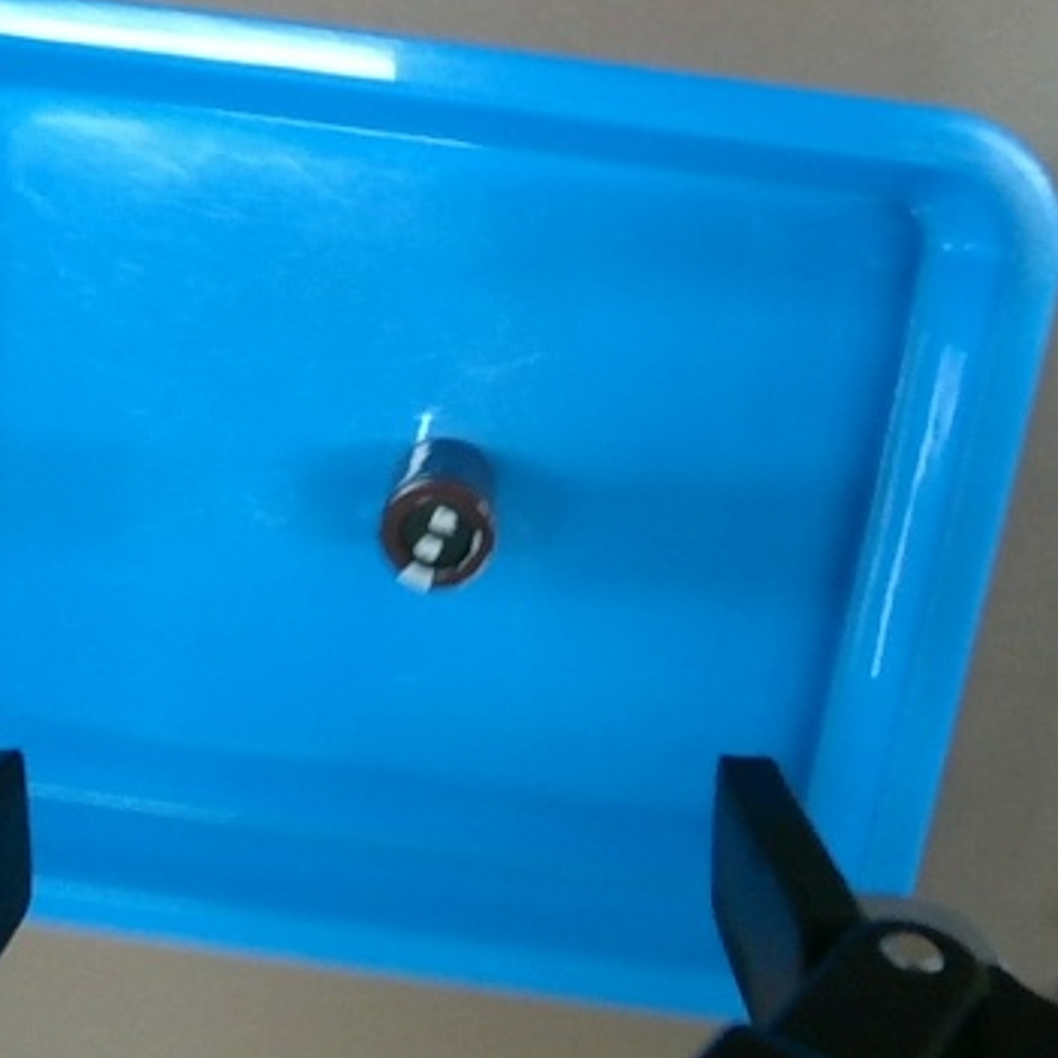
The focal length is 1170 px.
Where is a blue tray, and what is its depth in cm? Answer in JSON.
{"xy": [137, 278], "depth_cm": 33.1}
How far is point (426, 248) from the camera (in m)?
0.33
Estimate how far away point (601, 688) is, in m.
0.35
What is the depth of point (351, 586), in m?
0.35
